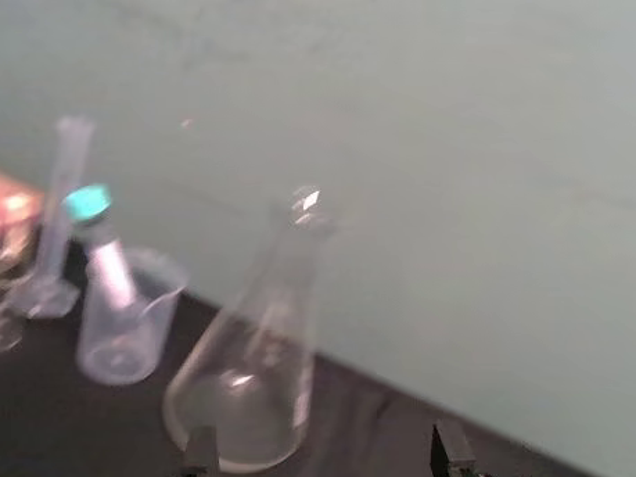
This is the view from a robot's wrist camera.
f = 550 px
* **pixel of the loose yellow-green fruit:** Loose yellow-green fruit not visible.
